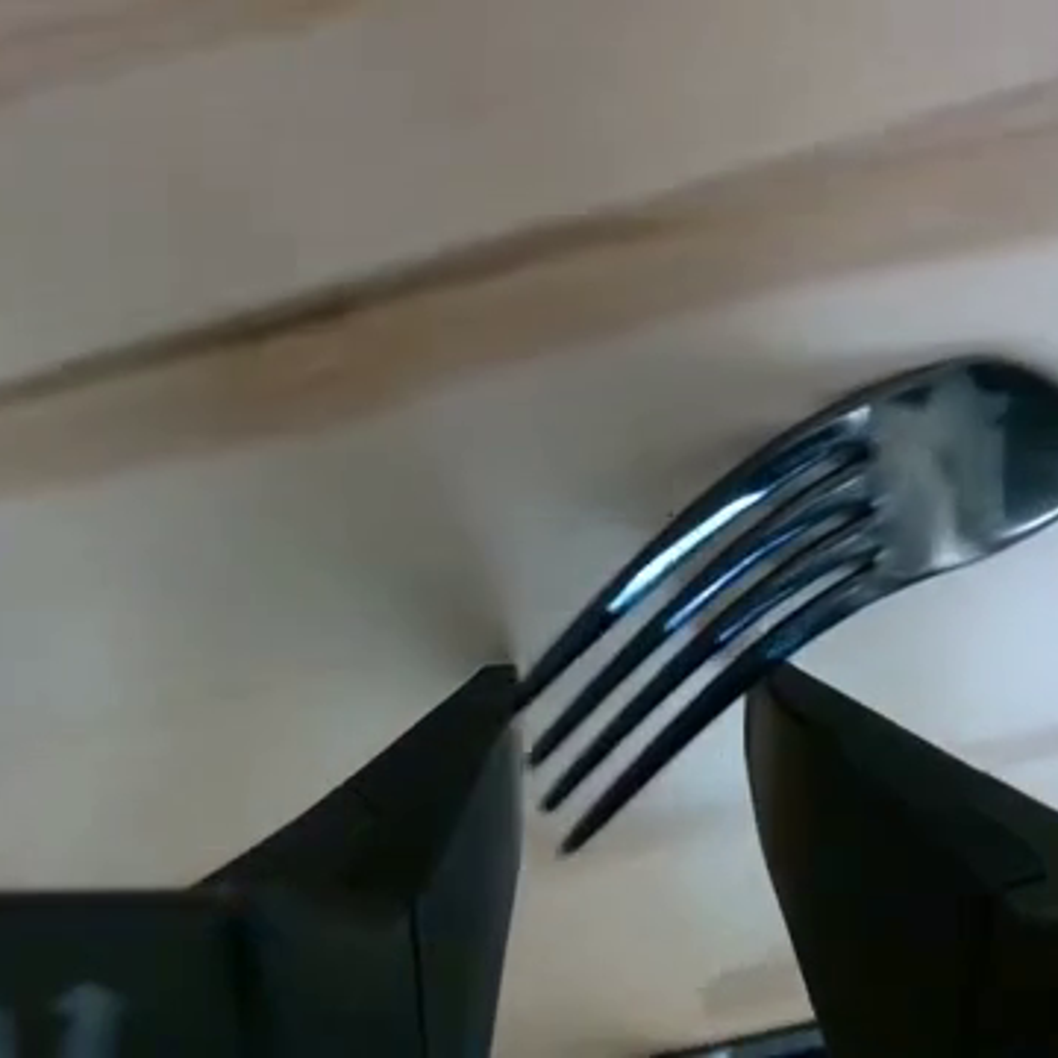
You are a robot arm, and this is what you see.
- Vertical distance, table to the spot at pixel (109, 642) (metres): 0.00
